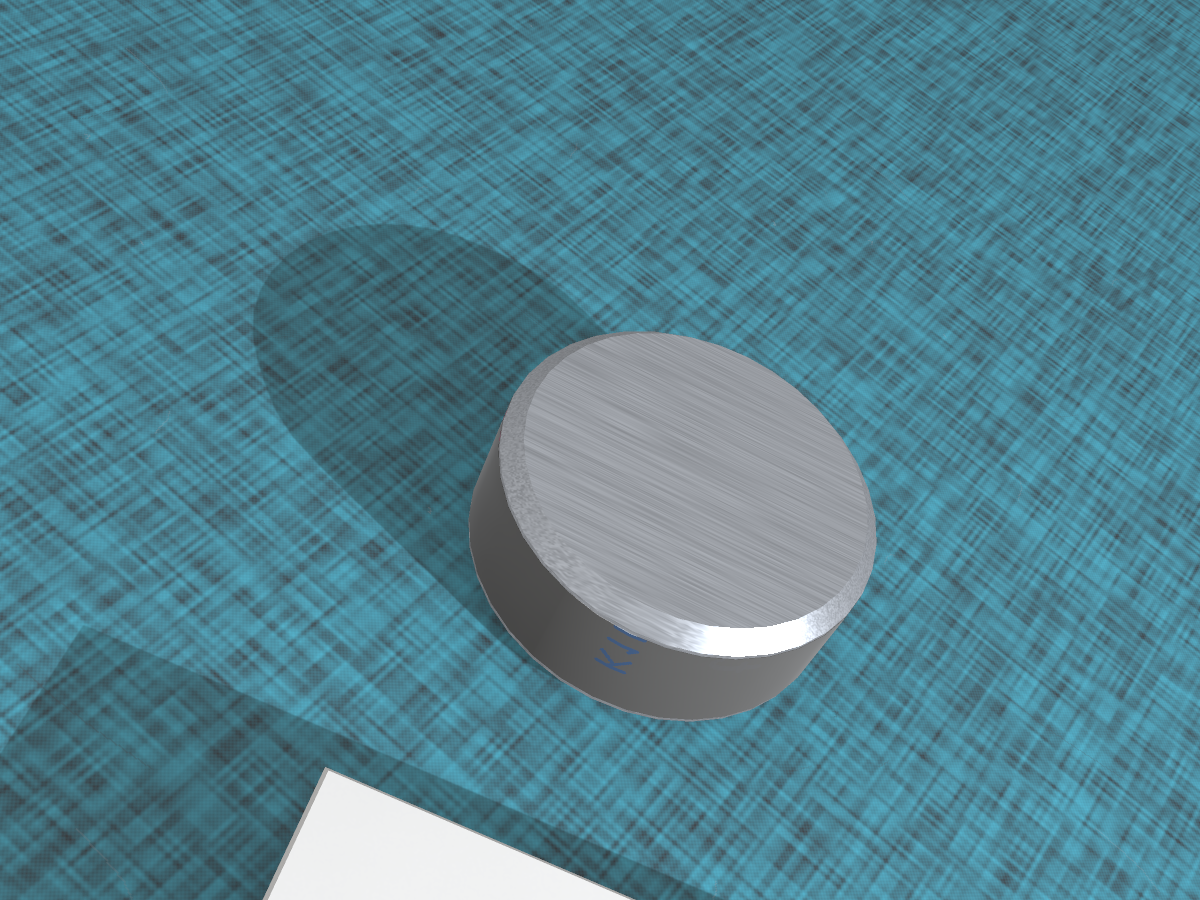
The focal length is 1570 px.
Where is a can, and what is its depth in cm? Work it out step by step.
Location: (669, 525)
Endpoints: (489, 452), (854, 604)
Apparent size = √((854 − 489)² + (604 − 452)²) = 395 px
Physical size ≈ 8.2 cm
Depth = focal length × physical size ÷ apparent size = 1570 × 8.2 ÷ 395 = 32.6 cm
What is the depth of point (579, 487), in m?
0.318
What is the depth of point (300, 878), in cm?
25.8
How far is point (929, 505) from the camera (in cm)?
39.6
